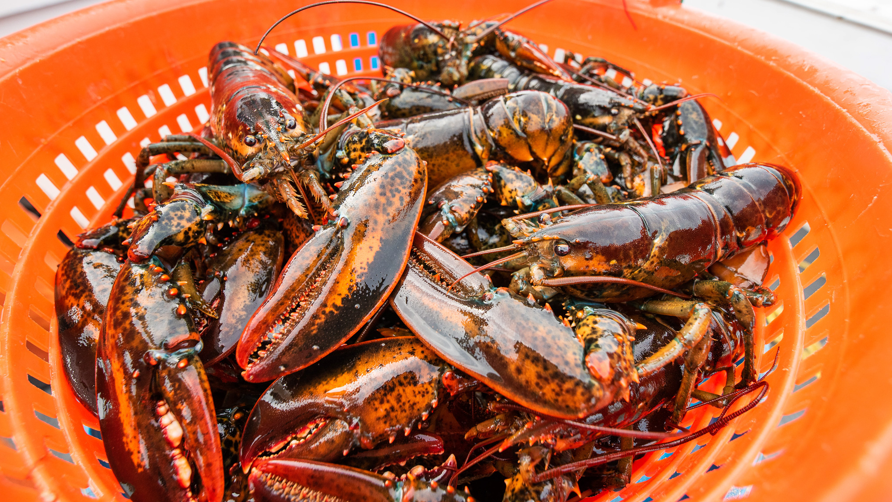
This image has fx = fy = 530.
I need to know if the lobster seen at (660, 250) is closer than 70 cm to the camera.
yes

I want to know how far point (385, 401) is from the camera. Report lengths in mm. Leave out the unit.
230

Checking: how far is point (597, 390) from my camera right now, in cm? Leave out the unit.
20.3

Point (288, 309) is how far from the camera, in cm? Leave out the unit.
22.1

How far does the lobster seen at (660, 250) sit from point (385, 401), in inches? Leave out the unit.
6.4

